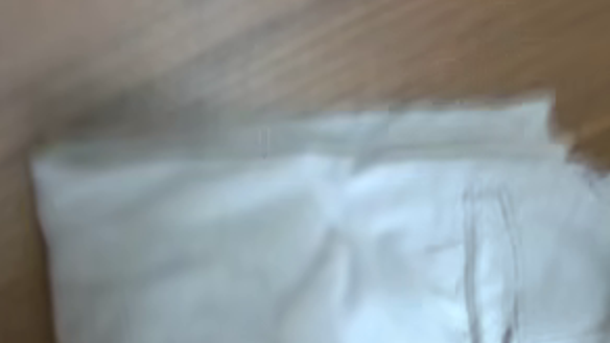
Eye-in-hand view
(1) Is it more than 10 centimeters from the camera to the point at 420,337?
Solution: yes
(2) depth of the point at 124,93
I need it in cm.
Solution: Depth: 29.4 centimeters.
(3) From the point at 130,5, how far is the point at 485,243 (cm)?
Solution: Around 19.3 centimeters.
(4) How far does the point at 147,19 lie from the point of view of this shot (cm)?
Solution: Close to 29.6 centimeters.
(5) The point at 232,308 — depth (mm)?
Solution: Approximately 303 millimeters.
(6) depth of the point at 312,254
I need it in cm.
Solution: Depth: 31.0 centimeters.
